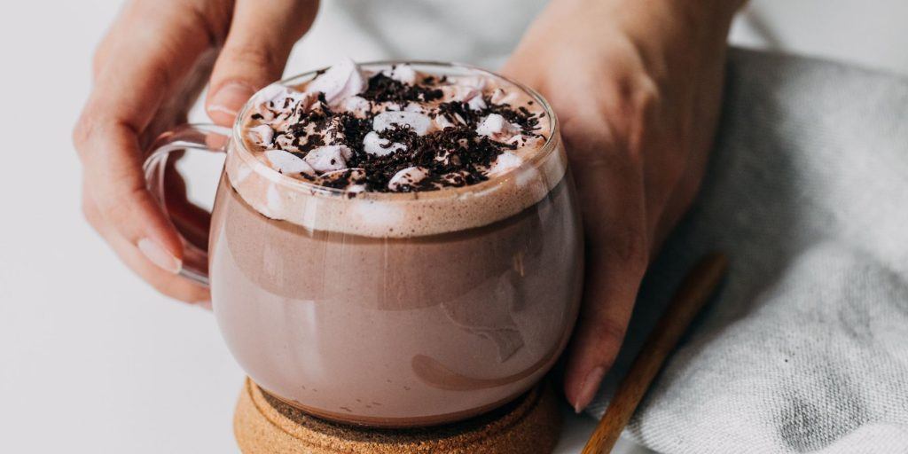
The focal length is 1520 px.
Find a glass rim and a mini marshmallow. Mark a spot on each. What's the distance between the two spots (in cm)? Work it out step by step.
Glass rim: at (395, 196), depth ≈ 39.8 cm
Mini marshmallow: at (402, 121), depth ≈ 43.7 cm
Gap across the image ≈ 2.2 cm
Depth gap = 43.7 − 39.8 = 3.9 cm
Distance = √(gap across the image² + depth gap²) = √(2.2² + 3.9²) = 4.5 cm
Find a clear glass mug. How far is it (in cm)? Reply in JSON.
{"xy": [388, 279], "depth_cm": 40.5}
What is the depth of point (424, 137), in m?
0.429
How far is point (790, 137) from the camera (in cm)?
61.6
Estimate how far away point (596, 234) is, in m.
0.489
